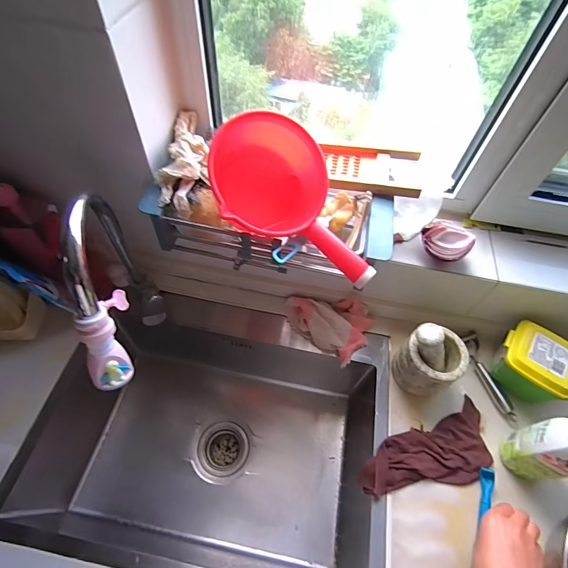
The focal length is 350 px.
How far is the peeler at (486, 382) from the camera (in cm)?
68.3
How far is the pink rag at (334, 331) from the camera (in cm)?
71.4
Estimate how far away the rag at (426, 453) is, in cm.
59.1
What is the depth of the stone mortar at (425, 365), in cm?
62.8
